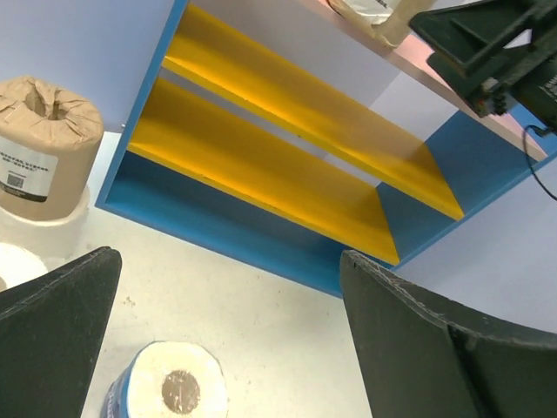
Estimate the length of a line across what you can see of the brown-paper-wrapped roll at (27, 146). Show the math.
Physical size ≈ 13.7 cm
Opposite edges: (5, 208), (50, 83)
Size in the image = √((50 − 5)² + (208 − 83)²) = 133 px
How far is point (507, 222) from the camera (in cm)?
70.0
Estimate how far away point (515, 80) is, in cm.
29.8
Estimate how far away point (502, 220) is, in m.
0.707
